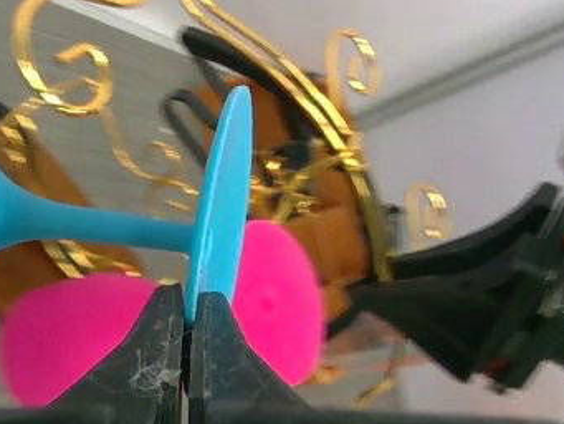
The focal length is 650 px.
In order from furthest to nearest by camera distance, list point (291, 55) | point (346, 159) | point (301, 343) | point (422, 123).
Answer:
point (422, 123), point (291, 55), point (346, 159), point (301, 343)

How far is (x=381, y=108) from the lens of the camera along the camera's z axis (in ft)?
3.388

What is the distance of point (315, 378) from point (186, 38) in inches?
17.85

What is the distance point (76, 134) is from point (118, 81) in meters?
0.092

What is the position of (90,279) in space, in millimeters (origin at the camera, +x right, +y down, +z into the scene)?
(-105, 37, 346)

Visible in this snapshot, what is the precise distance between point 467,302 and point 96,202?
35.3 centimetres

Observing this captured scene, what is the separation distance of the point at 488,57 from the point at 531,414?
478 millimetres

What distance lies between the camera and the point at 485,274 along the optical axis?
337 mm

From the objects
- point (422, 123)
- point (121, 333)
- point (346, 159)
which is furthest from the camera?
point (422, 123)

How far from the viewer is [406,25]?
838 mm

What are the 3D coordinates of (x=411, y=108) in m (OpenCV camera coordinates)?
(0.190, -0.155, 1.014)

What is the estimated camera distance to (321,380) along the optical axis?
71.0cm

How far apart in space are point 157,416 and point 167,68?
67.7 cm

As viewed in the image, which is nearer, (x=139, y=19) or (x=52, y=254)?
(x=52, y=254)

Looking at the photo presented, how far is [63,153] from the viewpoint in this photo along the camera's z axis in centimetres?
56.2

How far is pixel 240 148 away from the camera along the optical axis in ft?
0.523

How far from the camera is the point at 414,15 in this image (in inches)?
32.31

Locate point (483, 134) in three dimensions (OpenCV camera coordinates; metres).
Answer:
(0.277, -0.107, 0.950)

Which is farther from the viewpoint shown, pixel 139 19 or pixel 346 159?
pixel 139 19

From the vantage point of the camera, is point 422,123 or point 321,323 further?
point 422,123

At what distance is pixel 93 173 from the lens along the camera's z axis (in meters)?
0.583

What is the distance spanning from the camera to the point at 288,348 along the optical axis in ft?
0.948
